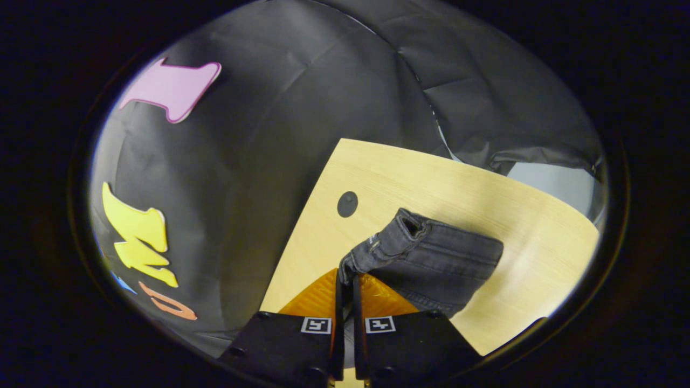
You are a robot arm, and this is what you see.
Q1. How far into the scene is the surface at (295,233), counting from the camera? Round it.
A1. Roughly 44 cm

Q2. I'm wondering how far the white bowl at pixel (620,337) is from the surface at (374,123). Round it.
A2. White bowl not found

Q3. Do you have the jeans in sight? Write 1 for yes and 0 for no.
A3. 1

